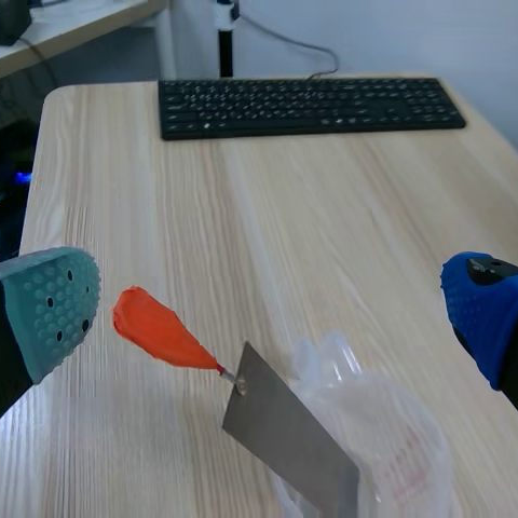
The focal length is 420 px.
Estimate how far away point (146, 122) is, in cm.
52.3
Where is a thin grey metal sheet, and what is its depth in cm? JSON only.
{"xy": [287, 433], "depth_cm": 21.2}
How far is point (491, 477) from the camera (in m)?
0.29
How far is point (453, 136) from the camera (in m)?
0.58
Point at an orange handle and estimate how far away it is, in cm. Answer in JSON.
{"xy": [158, 329], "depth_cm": 15.7}
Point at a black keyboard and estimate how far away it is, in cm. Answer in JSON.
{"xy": [309, 106], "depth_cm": 56.3}
